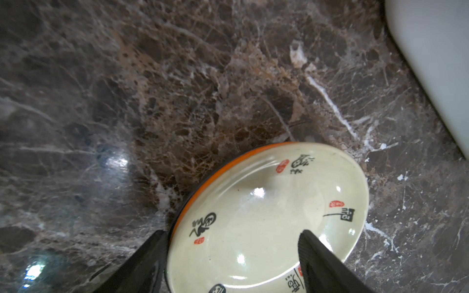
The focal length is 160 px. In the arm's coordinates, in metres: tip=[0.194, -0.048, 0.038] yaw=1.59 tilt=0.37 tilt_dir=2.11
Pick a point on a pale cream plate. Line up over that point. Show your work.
Pale cream plate: pixel (292, 187)
Spot straight below the gripper: (221, 218)
Offset right in the image ≈ 0.052 m
Offset up in the image ≈ 0.015 m
Image right, in the arm's axes = (cos(yaw), sin(yaw)) = (cos(1.59), sin(1.59)) = (-0.019, 1.000)
Image up, in the arm's axes = (-sin(yaw), cos(yaw)) = (-1.000, -0.019)
Move = offset right · image right + offset up · image up = 0.052 · (-0.019, 1.000) + 0.015 · (-1.000, -0.019) = (-0.016, 0.052) m
Target = tip + move = (0.194, -0.048) + (-0.016, 0.052) = (0.178, 0.004) m
Distance to move = √((-0.016)² + 0.052²) = 0.054 m
Lined up before the move (within 0.02 m)? 0.054 ≥ 0.02, so no
